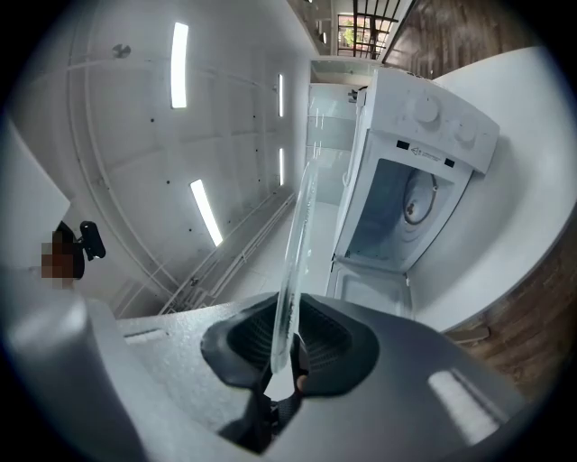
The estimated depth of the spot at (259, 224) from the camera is 13.2ft.
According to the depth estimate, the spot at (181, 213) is 6.9ft from the camera.
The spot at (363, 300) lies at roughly 0.9ft from the camera.
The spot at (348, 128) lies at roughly 11.4ft from the camera.
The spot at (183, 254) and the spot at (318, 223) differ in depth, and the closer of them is the spot at (183, 254).
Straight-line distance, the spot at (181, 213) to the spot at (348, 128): 16.0ft.
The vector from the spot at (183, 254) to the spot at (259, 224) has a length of 7.3ft.
